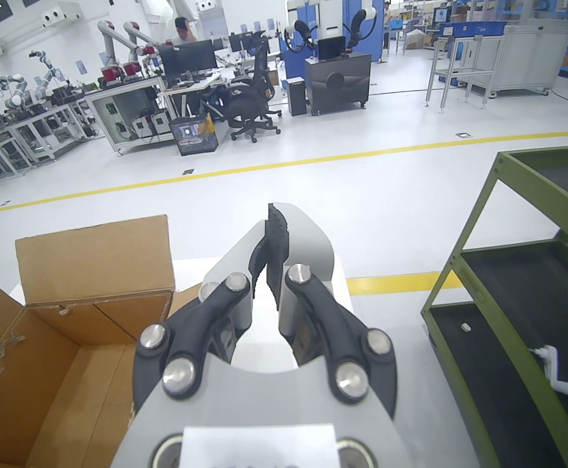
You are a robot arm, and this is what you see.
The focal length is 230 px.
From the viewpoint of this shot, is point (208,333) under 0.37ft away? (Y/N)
Y
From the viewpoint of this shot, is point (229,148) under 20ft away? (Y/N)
Y
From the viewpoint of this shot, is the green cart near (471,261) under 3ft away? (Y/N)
Y
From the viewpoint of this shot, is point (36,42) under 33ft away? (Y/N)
Y
